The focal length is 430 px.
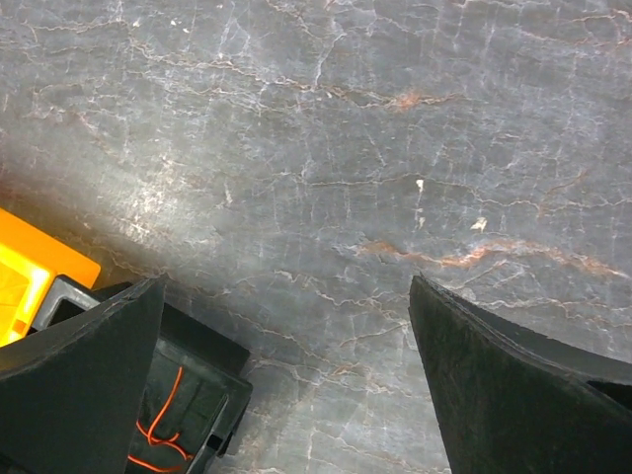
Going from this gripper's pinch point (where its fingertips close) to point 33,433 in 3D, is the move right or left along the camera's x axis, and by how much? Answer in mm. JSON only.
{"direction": "left", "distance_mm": 39}

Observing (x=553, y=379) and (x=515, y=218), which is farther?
(x=515, y=218)

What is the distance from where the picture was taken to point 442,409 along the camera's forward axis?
122mm

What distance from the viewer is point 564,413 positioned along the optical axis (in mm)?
69

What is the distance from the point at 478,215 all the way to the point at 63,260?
0.27 metres

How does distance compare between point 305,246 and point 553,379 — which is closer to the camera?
point 553,379

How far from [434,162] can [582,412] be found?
0.792 feet

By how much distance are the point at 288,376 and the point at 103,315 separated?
8.24 inches

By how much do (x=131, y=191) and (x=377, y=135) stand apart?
17.4 centimetres

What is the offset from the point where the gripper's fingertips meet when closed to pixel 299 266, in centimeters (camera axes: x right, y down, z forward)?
(0.0, 0.2, 14.4)

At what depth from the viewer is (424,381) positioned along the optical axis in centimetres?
29.4

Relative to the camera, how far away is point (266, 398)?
0.968 ft

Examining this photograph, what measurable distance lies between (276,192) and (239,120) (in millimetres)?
55

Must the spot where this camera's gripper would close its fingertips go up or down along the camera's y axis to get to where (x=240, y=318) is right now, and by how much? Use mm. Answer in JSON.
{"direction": "down", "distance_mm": 39}

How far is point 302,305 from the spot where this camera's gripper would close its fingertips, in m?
0.15

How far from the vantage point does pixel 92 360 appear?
9.4 cm

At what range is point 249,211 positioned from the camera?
29.2 centimetres

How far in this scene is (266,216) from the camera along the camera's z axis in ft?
0.96

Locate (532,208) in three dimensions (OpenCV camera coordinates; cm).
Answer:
(14.3, -1.9, 29.1)

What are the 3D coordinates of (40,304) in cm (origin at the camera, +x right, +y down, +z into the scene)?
(-14.6, 3.6, 21.5)

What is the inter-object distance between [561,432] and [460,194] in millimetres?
236

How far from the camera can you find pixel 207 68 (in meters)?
0.29

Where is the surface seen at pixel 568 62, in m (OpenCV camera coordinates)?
(0.165, -0.114, 0.289)

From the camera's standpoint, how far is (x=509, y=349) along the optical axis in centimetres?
8.8
